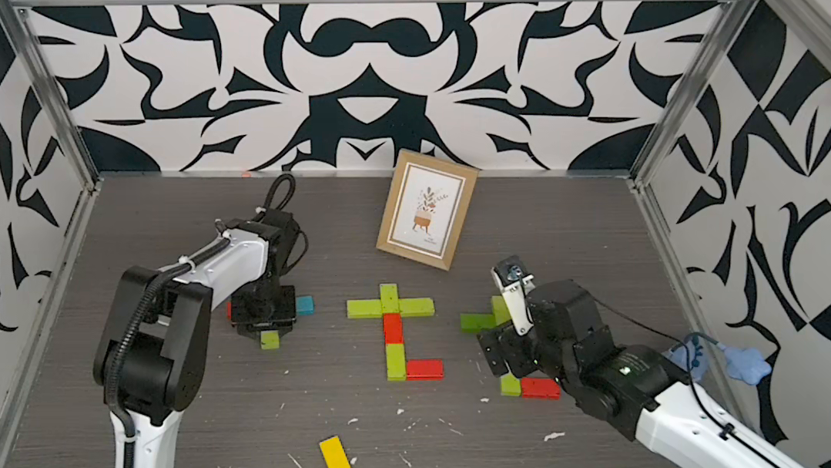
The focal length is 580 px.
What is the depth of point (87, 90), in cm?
111.4
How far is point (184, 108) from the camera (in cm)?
114.2
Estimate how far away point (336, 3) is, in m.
0.976
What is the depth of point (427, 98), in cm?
113.9
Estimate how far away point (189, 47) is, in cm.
103.7
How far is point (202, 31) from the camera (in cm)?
101.1
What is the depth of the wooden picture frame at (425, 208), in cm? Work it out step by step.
Edge pixels: (410, 259), (440, 157)
Actual size ≈ 19.4 cm
Apparent size = √((440 - 410)² + (259 - 157)²) = 106 px
Distance from the camera = focal length × actual size / apparent size = 580 × 19.4 / 106 = 106.2 cm
